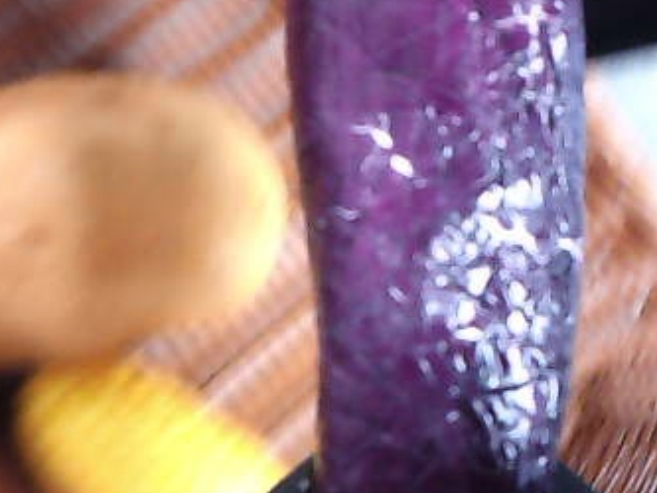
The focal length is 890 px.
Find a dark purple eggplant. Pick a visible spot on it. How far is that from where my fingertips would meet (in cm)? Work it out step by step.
Where the fingertips would meet: at (426, 483), depth ≈ 13.3 cm
Dark purple eggplant: at (442, 204), depth ≈ 8.4 cm
Forward = object depth - fingertip depth = 8.4 - 13.3 = -4.9 cm
Right of the fingertips ≈ 0.2 cm
Down from the fingertips ≈ -3.6 cm
Straight-line distance = √(forward² + right² + down²) = √((-4.9)² + 0.2² + (-3.6)²) = 6.1 cm
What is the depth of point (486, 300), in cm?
8.7
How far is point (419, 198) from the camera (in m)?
0.084
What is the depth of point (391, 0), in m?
0.082
